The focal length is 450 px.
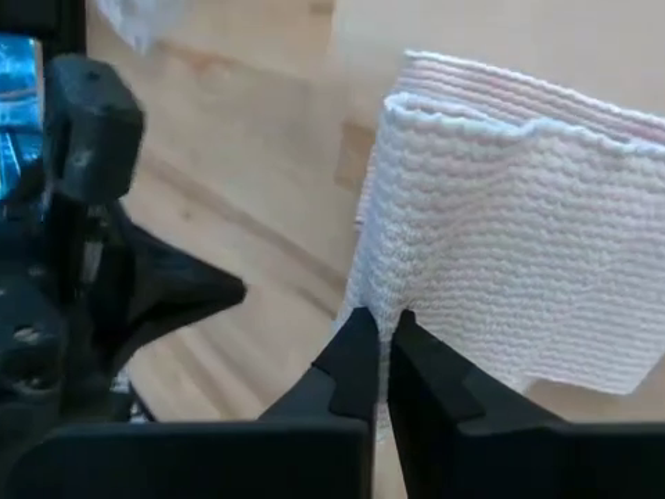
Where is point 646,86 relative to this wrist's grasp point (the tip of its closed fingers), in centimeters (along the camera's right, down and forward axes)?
(8.0, -6.7, 2.0)

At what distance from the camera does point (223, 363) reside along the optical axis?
1.122ft

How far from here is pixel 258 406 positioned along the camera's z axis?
0.316 m

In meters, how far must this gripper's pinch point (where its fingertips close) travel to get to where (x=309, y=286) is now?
0.146

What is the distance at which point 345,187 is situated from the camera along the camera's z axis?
0.726 ft

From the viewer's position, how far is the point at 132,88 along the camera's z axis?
377 millimetres

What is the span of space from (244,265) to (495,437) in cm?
26.3

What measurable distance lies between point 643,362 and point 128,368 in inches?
19.65

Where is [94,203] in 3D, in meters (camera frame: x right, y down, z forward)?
(-0.075, -0.015, 0.142)

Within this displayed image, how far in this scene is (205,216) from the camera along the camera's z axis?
0.325 meters

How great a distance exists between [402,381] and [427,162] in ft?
0.132

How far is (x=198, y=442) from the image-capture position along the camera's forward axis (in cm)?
3.5

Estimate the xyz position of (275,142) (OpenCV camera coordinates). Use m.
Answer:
(-0.033, -0.061, 0.254)

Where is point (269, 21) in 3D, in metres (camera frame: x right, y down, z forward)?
(-0.034, -0.123, 0.241)

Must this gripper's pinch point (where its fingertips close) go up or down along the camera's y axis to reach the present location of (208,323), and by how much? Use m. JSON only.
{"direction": "down", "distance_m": 0.039}

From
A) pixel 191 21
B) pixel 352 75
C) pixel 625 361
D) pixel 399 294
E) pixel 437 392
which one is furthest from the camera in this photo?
pixel 191 21

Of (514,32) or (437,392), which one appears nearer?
(437,392)

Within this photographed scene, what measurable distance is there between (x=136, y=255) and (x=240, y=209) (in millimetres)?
104

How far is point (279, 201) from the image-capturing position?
260mm

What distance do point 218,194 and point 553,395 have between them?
0.769ft

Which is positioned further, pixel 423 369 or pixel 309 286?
pixel 309 286

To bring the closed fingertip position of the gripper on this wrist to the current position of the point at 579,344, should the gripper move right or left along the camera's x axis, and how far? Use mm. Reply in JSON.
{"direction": "right", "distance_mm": 60}

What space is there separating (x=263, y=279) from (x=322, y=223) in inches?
2.71

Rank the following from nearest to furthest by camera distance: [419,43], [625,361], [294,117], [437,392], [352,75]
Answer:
[437,392] < [625,361] < [419,43] < [352,75] < [294,117]

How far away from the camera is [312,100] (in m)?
0.228

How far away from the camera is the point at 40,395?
0.122 m

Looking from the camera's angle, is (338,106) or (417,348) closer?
(417,348)
